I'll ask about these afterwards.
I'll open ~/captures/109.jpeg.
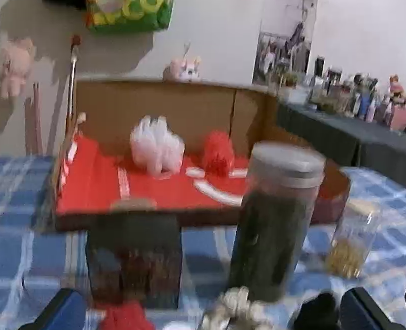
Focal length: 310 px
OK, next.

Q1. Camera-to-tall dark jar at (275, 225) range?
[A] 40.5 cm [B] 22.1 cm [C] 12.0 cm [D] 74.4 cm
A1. B

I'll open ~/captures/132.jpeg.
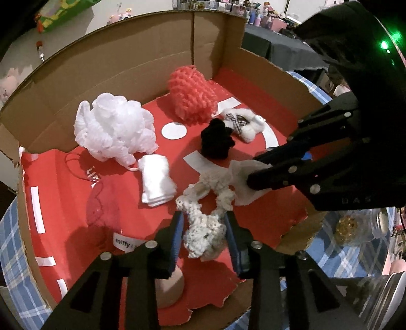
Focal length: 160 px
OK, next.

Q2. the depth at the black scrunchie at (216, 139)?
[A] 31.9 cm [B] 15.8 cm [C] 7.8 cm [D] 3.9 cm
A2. B

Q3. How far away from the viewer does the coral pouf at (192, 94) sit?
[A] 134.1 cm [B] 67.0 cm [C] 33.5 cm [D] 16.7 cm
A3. D

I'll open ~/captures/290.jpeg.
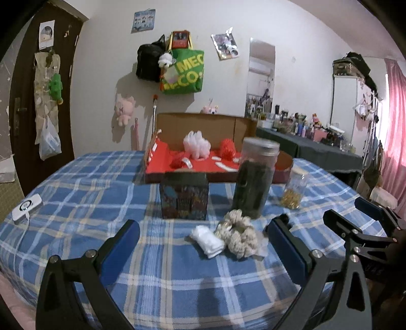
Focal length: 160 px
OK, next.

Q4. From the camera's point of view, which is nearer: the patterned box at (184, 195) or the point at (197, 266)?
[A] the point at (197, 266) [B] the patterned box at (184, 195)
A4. A

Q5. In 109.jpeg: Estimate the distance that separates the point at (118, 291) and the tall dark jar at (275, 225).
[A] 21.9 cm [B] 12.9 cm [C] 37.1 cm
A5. B

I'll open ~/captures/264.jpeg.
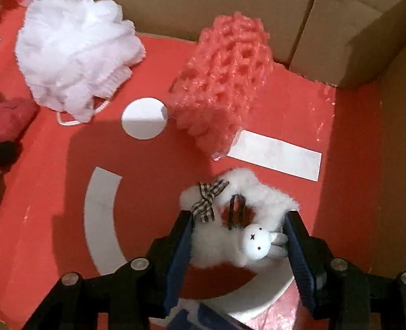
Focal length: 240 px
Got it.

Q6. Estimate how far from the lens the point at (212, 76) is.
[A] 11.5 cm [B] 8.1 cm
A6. A

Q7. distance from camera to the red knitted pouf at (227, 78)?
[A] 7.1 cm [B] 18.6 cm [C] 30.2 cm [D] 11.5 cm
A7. D

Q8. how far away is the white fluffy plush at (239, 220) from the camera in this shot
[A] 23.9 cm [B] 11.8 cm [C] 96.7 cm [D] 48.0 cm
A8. B

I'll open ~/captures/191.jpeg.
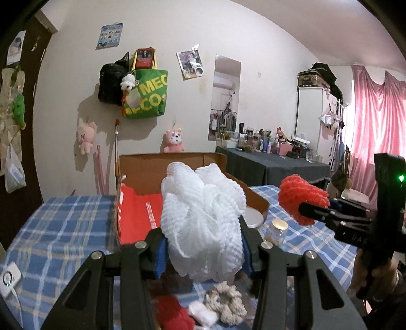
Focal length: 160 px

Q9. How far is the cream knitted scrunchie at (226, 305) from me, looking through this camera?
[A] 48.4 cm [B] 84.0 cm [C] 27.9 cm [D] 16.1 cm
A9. D

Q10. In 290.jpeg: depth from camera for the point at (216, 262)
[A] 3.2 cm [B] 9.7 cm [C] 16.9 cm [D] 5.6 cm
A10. C

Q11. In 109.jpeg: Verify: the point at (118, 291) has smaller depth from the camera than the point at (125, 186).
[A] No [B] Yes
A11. B

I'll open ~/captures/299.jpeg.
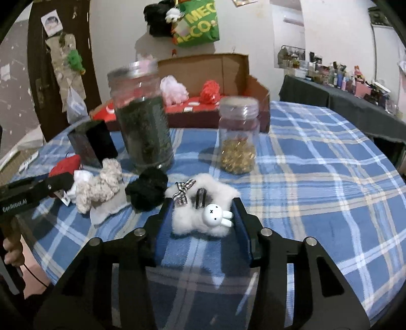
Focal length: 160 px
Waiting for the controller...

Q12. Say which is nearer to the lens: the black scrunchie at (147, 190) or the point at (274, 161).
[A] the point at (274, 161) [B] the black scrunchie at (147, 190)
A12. B

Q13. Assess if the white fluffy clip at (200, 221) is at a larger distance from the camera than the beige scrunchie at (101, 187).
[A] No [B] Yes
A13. A

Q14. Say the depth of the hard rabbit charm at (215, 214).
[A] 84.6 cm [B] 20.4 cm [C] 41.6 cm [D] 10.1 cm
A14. D

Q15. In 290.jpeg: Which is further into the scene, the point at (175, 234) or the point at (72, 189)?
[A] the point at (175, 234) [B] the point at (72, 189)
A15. B

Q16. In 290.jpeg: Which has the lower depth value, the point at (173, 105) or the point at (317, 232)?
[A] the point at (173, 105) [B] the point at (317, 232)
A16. B

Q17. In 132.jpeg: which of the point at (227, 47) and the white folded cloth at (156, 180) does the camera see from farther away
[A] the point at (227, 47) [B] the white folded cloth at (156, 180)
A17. A

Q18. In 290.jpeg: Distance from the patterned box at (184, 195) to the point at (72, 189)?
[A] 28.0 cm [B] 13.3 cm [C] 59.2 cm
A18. A

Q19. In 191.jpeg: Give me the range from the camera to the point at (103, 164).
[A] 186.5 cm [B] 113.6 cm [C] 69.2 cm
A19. B

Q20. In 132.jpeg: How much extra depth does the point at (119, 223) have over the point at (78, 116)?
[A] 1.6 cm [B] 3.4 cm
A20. B

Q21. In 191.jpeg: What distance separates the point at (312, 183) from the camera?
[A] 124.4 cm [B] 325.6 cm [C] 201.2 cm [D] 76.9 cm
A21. A

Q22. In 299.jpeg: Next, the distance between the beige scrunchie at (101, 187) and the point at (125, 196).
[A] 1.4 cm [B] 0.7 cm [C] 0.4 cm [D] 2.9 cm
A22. D

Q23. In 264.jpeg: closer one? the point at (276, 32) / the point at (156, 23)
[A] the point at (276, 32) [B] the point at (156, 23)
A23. A

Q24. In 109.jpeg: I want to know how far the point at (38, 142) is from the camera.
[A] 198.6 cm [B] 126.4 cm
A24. B

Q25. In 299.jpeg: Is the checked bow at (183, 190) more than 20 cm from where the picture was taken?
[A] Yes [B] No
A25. B

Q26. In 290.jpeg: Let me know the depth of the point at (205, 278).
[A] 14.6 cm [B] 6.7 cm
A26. A

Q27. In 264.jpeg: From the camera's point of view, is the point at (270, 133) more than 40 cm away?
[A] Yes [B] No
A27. B

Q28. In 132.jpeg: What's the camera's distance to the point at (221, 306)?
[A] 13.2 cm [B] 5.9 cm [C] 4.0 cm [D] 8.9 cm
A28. D

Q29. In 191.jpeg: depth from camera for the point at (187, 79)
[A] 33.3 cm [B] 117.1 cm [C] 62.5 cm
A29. B

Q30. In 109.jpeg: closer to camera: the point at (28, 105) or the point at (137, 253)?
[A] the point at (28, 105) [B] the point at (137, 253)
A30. B

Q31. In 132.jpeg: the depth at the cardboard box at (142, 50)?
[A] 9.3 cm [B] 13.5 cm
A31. B

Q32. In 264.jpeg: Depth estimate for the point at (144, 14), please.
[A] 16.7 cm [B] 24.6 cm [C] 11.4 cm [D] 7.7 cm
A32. A

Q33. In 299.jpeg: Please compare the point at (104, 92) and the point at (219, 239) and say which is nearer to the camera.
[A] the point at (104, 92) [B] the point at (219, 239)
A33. B

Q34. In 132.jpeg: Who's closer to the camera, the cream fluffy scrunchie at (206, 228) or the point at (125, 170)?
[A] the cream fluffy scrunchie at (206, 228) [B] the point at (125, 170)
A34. A

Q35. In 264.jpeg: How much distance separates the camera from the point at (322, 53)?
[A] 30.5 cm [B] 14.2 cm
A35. B

